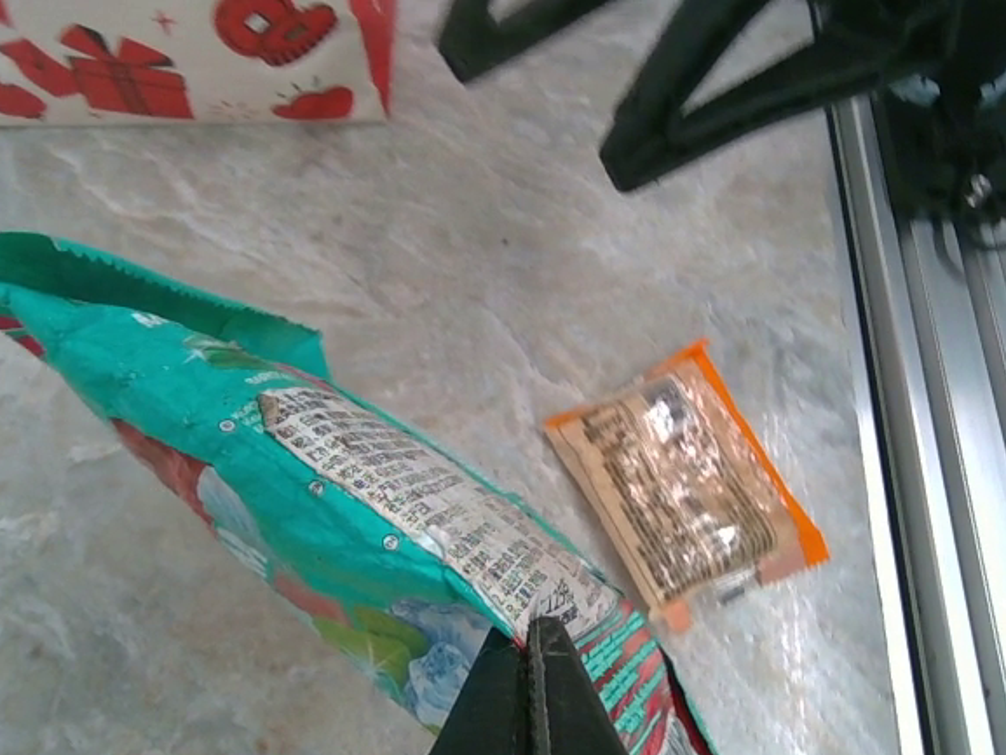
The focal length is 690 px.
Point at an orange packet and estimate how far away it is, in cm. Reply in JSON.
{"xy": [698, 510], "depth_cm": 26.1}
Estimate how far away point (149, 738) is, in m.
0.240
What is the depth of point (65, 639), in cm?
25.3
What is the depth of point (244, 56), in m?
0.297
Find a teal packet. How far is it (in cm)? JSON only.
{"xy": [400, 553], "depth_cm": 9.1}
